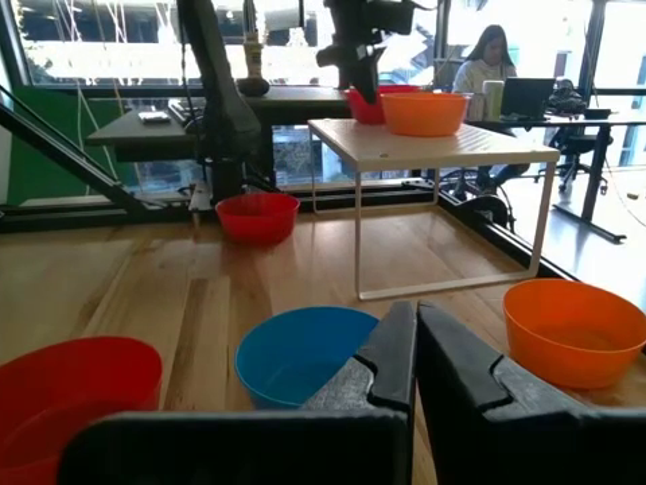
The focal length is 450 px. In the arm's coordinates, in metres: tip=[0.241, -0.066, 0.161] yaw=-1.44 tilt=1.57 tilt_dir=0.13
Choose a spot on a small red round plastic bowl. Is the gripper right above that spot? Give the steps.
Small red round plastic bowl: at (11, 422)
Going straight down, the gripper lands: below the picture
Error right in the picture ~ -0.258 m
Error up in the picture ~ 0.142 m
Picture right, in the arm's axes = (cos(yaw), sin(yaw)) = (cos(-1.44), sin(-1.44)) = (0.130, -0.991)
Picture up, in the arm's axes = (-sin(yaw), cos(yaw)) = (0.991, 0.130)
Move = error right * picture right + error up * picture up = -0.258 * (0.130, -0.991) + 0.142 * (0.991, 0.130) = (0.107, 0.274) m
Goal = tip + move = (0.241, -0.066) + (0.107, 0.274) = (0.348, 0.208) m
Length of the move = sqrt(0.107**2 + 0.274**2) = 0.294 m
Lined up (within 0.02 m)? 0.294 >= 0.02, so no
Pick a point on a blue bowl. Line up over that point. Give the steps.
Blue bowl: at (298, 348)
Going straight down, the gripper lands: below the picture
Error right in the picture ~ -0.078 m
Error up in the picture ~ 0.224 m
Picture right, in the arm's axes = (cos(yaw), sin(yaw)) = (cos(-1.44), sin(-1.44)) = (0.130, -0.991)
Picture up, in the arm's axes = (-sin(yaw), cos(yaw)) = (0.991, 0.130)
Move = error right * picture right + error up * picture up = -0.078 * (0.130, -0.991) + 0.224 * (0.991, 0.130) = (0.212, 0.106) m
Goal = tip + move = (0.241, -0.066) + (0.212, 0.106) = (0.453, 0.040) m
Length of the move = sqrt(0.212**2 + 0.106**2) = 0.237 m
Lined up before moving (within 0.02 m)? 0.237 >= 0.02, so no
